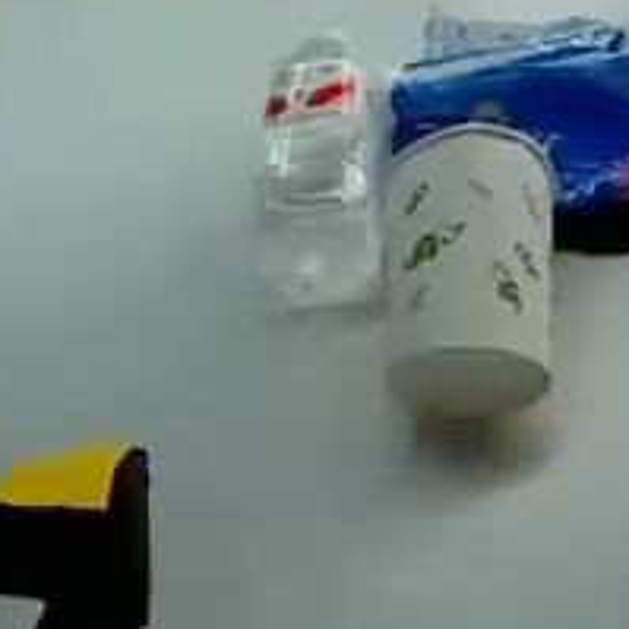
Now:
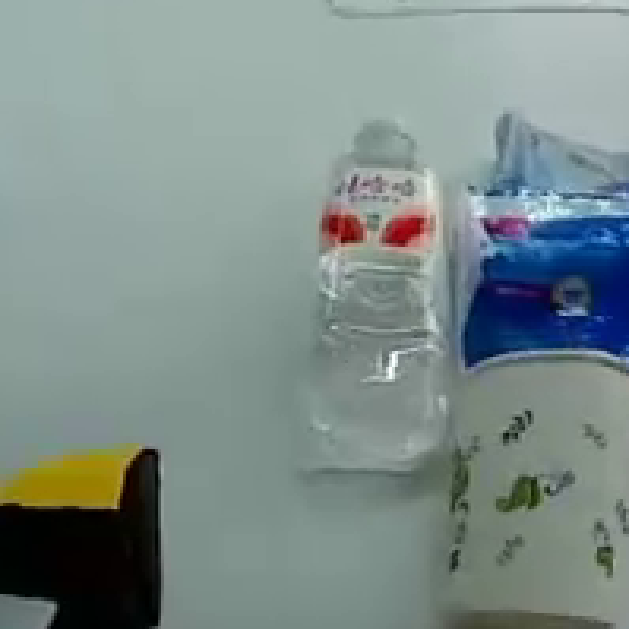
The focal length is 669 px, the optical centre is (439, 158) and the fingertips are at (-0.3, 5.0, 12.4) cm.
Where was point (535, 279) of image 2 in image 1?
[447, 111]
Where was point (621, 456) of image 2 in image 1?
[513, 207]
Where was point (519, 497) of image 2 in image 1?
[421, 253]
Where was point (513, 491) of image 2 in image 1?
[415, 250]
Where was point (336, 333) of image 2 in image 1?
[288, 202]
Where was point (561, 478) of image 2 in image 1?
[454, 228]
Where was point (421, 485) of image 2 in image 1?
[373, 310]
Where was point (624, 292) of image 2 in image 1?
[538, 109]
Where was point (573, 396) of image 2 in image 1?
[459, 161]
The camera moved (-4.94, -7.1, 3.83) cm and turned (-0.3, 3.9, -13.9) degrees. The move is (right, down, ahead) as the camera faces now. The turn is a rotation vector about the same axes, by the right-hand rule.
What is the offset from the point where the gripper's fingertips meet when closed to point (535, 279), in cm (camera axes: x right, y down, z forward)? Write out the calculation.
Same point in image 1: (447, 111)
Lens distortion: small
Corrected for the turn = (447, 111) rotated by (0.3, -3.9, 13.9) degrees = (413, 105)
Parallax in y = 105 − 279 = -174 px
Pixels from centre = 105 − 158 = -53 px
Depth = (focal length × move down − pixels from centre × move ahead) / parallax = (669 × (-7.1) − (-53) × 3.83) / (-174) = (-4749.9 − (-202.99)) / (-174) = -4546.91 / (-174) = 26.1 cm
Right of the camera = (x − centre x) × depth / focal length = (535 − 439) × 26.1 / 669 = 3.7 cm
Down from the camera = (y − centre y) × depth / focal length = (279 − 158) × 26.1 / 669 = 4.7 cm
Offset = (right, down, depth) − fingertips = (3.7, 4.7, 26.1) − (-0.3, 5.0, 12.4) = (4.0, -0.3, 13.7) cm
Would closing now pinch that exact spot? no
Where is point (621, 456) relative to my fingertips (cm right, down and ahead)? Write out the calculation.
Same point in image 1: (513, 207)
Lens distortion: too large to triangulate
Estimated depth ≈ 17.9 cm
Right of the camera ≈ 5.4 cm
Down from the camera ≈ 8.8 cm
Offset = (right, down, depth) − fingertips = (5.4, 8.8, 17.9) − (-0.3, 5.0, 12.4) = (5.7, 3.8, 5.5) cm
Would closing now pinch that exact spot? no
